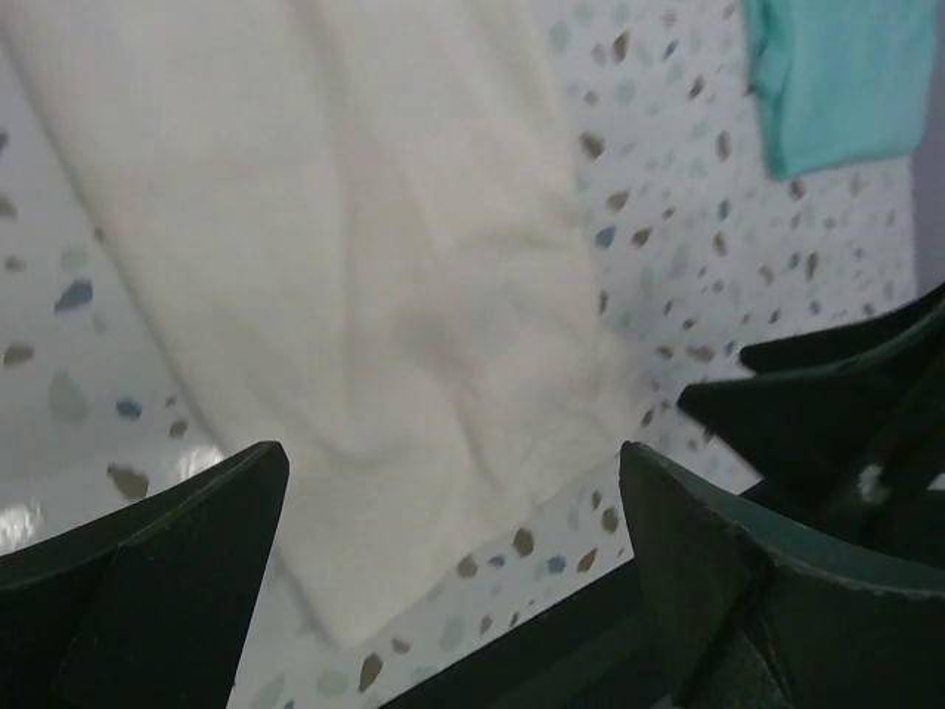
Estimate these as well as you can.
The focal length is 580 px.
end effector approach distance the cloth at (327, 183): 16.4 cm.
the cloth at (327, 183) side-to-side offset from the gripper axis: Left by 6.5 cm.
